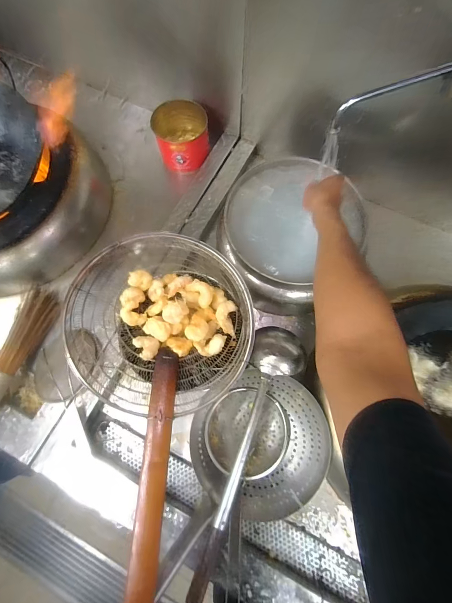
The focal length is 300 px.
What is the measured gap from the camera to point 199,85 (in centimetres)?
89.2

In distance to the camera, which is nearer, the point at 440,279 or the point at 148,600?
the point at 148,600

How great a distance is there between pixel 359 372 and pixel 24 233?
2.492 feet

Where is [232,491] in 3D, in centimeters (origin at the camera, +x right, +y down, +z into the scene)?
(1.2, 35.8, 56.6)

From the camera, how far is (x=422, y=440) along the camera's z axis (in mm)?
224

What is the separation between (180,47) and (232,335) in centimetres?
85.8

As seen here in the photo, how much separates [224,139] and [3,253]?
2.175 ft

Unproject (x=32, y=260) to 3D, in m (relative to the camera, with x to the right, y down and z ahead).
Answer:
(-0.478, -0.101, 0.742)

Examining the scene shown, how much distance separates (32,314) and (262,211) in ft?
1.965

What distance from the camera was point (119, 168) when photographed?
91.7 cm

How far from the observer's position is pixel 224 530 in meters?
0.543

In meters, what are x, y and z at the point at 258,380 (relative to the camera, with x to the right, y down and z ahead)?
(0.070, 0.168, 0.642)

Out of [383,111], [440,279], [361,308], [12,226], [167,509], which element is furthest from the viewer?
[440,279]

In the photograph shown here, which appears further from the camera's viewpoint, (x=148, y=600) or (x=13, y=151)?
(x=13, y=151)

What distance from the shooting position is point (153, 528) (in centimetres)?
44.8

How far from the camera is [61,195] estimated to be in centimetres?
73.7

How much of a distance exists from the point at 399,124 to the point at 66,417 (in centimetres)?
110.3

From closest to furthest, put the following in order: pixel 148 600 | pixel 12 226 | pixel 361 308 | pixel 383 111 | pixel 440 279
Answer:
pixel 361 308 < pixel 148 600 < pixel 12 226 < pixel 383 111 < pixel 440 279

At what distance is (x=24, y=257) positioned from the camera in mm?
728

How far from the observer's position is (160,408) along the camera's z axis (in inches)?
19.86

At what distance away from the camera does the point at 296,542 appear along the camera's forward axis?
60.8 centimetres

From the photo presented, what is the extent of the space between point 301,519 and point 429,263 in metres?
0.755
